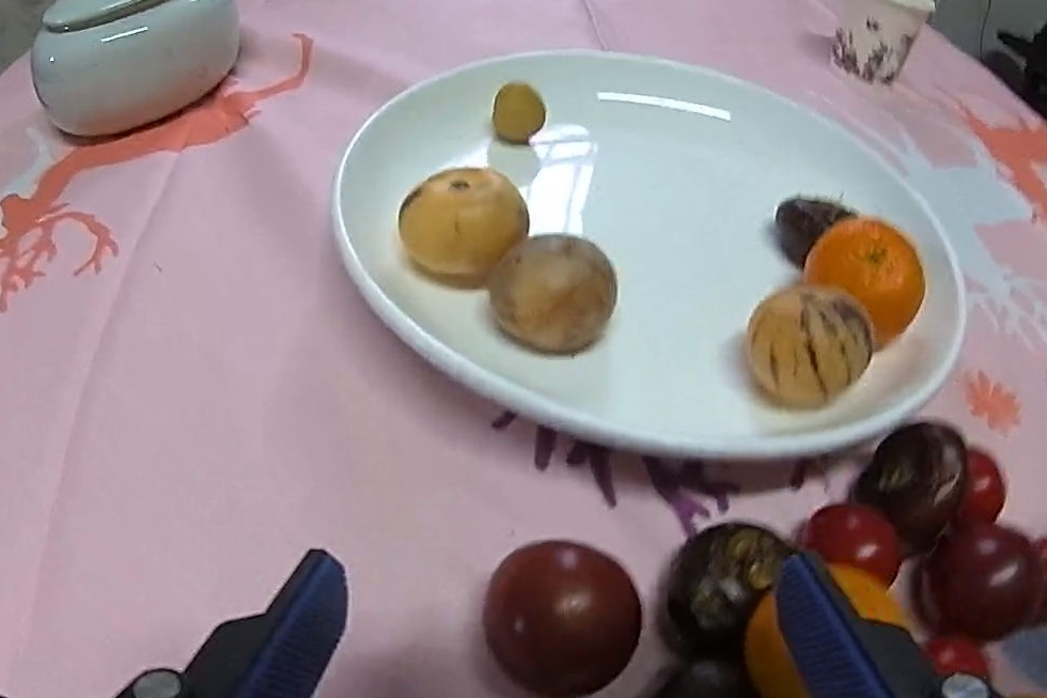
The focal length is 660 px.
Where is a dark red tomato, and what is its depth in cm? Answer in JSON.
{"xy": [562, 619], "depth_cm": 13.8}
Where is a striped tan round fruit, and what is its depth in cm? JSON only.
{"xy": [811, 346], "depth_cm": 18.9}
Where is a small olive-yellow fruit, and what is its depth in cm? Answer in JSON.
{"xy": [519, 111], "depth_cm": 29.3}
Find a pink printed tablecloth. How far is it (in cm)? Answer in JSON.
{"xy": [133, 450], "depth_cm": 18.0}
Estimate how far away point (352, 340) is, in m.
0.22
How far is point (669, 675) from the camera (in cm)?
16.1
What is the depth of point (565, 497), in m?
0.19
